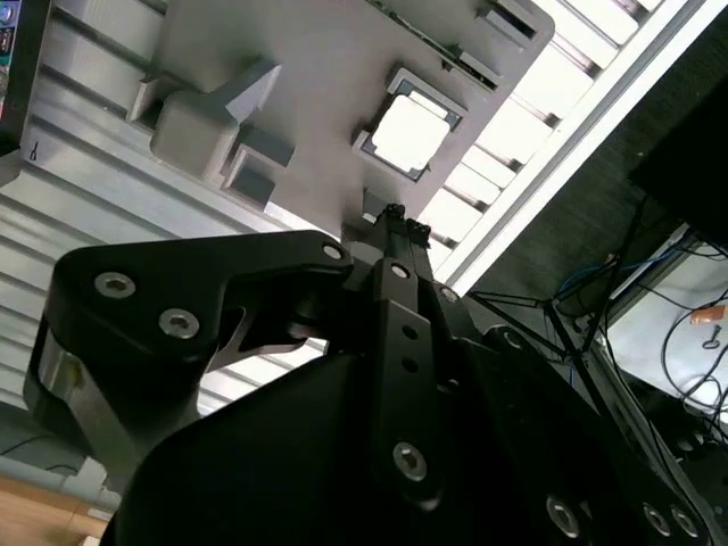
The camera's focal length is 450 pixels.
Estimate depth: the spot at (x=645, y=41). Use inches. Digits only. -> 11.5
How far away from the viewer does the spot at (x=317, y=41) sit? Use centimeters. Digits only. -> 29.1
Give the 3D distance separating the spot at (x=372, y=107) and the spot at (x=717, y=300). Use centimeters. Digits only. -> 139.3
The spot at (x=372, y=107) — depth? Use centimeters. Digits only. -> 31.2
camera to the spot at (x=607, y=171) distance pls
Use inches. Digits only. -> 47.8
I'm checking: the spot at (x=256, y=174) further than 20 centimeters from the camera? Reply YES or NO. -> YES
